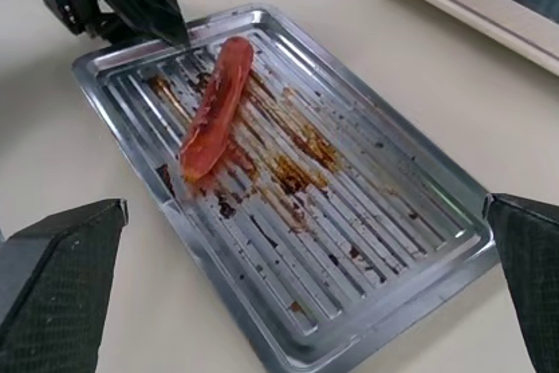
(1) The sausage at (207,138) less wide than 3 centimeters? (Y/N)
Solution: Y
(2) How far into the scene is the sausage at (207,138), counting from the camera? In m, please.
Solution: approx. 0.278 meters
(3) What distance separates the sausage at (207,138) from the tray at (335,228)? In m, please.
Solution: approx. 0.082 meters
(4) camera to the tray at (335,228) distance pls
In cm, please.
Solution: approx. 25.9 centimeters
